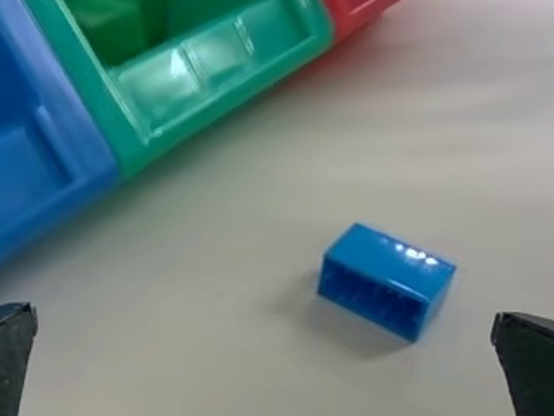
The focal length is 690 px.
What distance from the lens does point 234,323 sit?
185mm

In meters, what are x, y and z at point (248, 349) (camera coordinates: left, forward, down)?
(0.008, 0.178, 0.037)

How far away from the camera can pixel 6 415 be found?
0.273ft

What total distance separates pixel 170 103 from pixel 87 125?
0.111ft

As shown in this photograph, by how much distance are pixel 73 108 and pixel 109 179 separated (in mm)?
21

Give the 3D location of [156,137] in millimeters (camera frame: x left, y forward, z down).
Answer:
(35, 197, -20)

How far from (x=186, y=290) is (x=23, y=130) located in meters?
0.062

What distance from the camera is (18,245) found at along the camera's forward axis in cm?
16.1

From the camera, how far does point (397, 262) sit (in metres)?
0.188

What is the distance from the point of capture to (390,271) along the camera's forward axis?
18.5 cm

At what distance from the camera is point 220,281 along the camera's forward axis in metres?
0.198

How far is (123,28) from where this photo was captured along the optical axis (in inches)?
10.40

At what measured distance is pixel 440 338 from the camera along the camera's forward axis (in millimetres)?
185

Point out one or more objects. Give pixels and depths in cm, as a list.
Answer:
- blue block (386,279): 18.3 cm

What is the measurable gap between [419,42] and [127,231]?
7.63 inches
